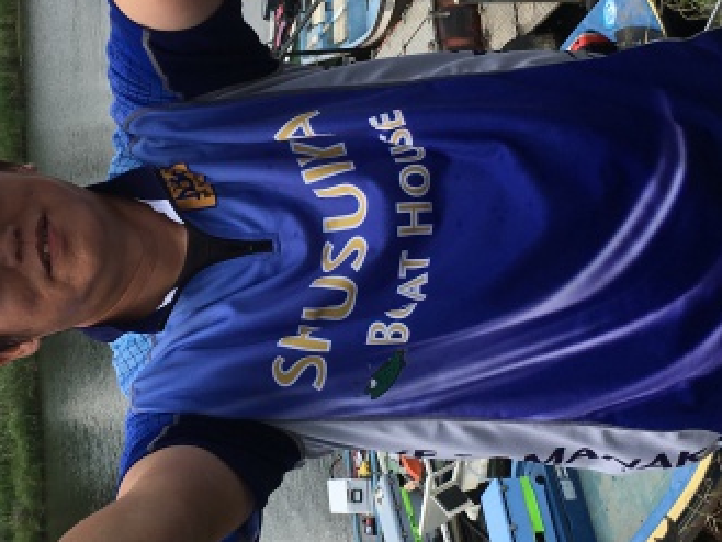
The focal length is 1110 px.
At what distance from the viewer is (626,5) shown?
7.31 m

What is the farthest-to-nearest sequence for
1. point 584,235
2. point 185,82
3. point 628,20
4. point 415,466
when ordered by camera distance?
point 415,466, point 628,20, point 185,82, point 584,235

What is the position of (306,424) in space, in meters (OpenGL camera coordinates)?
(-0.12, -0.32, -2.36)

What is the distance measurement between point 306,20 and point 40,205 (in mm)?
9827

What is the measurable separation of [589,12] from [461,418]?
608 cm

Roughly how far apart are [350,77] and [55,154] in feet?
66.3

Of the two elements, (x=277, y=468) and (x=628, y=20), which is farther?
(x=628, y=20)

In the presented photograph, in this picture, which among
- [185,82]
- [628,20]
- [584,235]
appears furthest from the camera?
[628,20]

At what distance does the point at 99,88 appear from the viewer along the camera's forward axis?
65.4 ft

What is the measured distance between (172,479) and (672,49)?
131 centimetres

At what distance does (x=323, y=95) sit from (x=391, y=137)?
0.21 metres

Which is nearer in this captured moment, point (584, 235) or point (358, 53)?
point (584, 235)

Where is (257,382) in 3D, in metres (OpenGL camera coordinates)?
(-0.21, -0.23, -2.27)

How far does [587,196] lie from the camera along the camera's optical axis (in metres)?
2.14

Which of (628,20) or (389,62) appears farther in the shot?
(628,20)

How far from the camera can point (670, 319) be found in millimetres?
2134

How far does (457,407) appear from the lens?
2.24m

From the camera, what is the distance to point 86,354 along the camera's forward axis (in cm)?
2100

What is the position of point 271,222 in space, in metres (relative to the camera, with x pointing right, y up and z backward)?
(-0.19, 0.10, -2.29)

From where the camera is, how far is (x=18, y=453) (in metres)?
21.6

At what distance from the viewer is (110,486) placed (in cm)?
1945

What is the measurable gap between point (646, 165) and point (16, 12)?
22699 millimetres

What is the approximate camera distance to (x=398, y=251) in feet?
7.22
